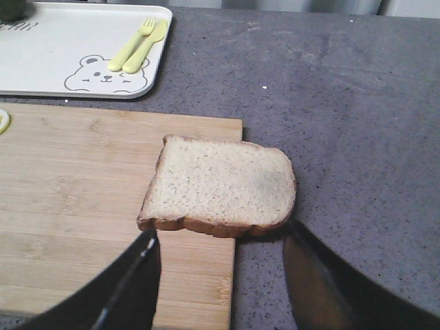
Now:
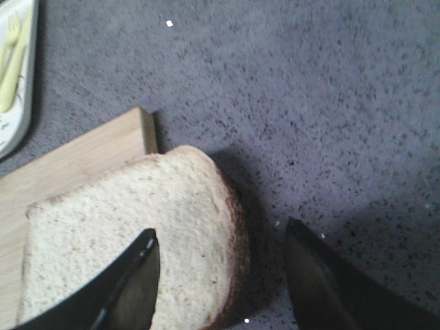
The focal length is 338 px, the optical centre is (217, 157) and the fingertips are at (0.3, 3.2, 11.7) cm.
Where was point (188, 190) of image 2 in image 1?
[273, 169]
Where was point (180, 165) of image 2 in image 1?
[271, 156]
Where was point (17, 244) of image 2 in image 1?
[137, 151]
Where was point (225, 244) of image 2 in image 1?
[289, 197]
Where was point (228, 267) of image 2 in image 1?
[288, 206]
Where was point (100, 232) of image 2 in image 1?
[217, 165]
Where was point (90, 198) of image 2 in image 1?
[212, 148]
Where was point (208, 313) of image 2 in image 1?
[273, 220]
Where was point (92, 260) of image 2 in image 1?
[209, 176]
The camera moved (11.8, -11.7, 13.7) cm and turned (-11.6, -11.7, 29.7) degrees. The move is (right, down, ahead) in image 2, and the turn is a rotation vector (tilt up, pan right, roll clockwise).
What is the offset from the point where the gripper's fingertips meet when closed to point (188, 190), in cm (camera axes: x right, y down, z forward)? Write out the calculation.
Same point in image 1: (273, 169)
Lens distortion: small
Without the rotation = (273, 169) rotated by (11.6, 11.7, -29.7) degrees = (327, 51)
Shift in x = 327 - 188 = 139 px
Pixels from centre = 327 - 217 = 110 px
Depth = (focal length * move right - pixels from centre * move ahead) / shift = (338 * 11.8 - 110 * 13.7) / 139 = (3988.4 - 1507) / 139 = 2481.4 / 139 = 17.9 cm
Right of the camera = (x - centre x) * depth / focal length = (188 - 217) * 17.9 / 338 = -1.5 cm
Down from the camera = (y - centre y) * depth / focal length = (190 - 157) * 17.9 / 338 = 1.7 cm
From the fingertips = (right, down, depth) - fingertips = (-1.5, 1.7, 17.9) - (0.3, 3.2, 11.7) = (-1.8, -1.5, 6.2) cm
Between the fingers? no
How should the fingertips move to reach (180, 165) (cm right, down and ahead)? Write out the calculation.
Same point in image 1: (271, 156)
Lens distortion: small
Without the rotation = (271, 156) rotated by (11.6, 11.7, -29.7) degrees = (318, 40)
Shift in x = 318 - 180 = 138 px
Pixels from centre = 318 - 217 = 101 px
Depth = (focal length * move right - pixels from centre * move ahead) / shift = (338 * 11.8 - 101 * 13.7) / 138 = (3988.4 - 1383.7) / 138 = 2604.7 / 138 = 18.9 cm
Right of the camera = (x - centre x) * depth / focal length = (180 - 217) * 18.9 / 338 = -2.1 cm
Down from the camera = (y - centre y) * depth / focal length = (165 - 157) * 18.9 / 338 = 0.4 cm
From the fingertips = (right, down, depth) - fingertips = (-2.1, 0.4, 18.9) - (0.3, 3.2, 11.7) = (-2.4, -2.8, 7.2) cm
Between the fingers? no
